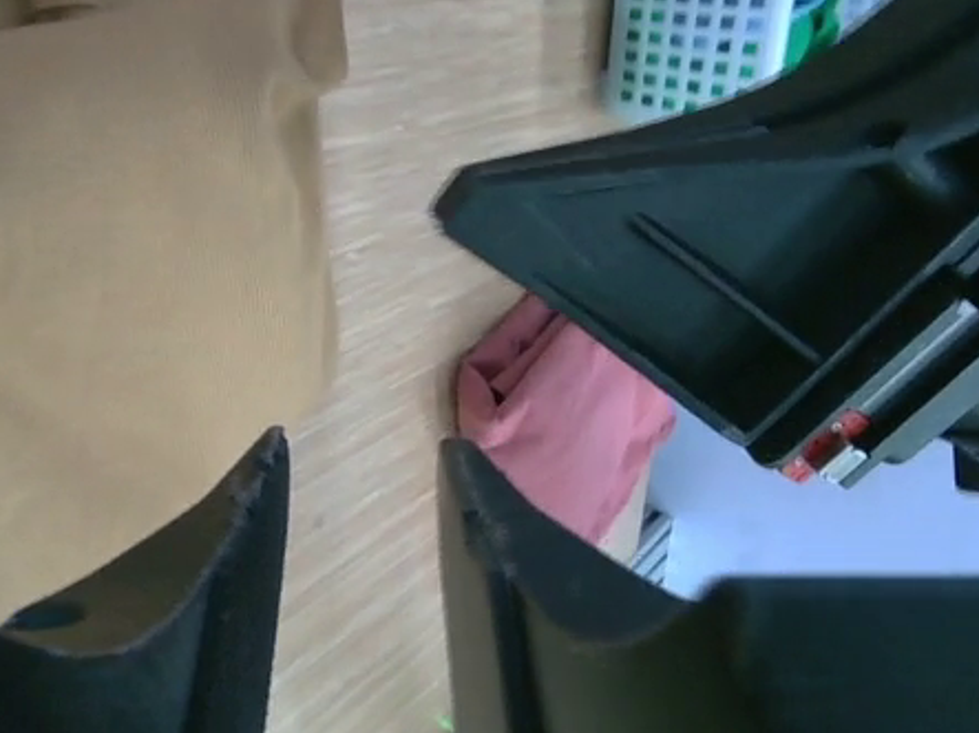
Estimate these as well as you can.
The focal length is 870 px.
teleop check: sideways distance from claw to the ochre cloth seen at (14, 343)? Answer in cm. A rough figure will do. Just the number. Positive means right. -9
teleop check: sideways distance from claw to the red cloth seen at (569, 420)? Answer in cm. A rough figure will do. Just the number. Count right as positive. 10
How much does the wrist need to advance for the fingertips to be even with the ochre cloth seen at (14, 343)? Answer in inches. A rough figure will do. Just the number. 2
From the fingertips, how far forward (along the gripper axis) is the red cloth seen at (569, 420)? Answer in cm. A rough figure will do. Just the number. 18
